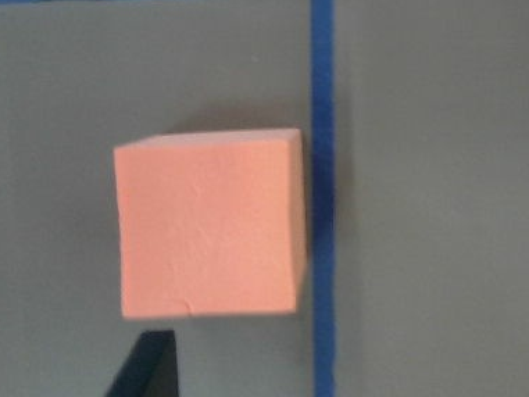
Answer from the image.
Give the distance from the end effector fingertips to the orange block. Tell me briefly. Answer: I'd put it at 3.2 inches.
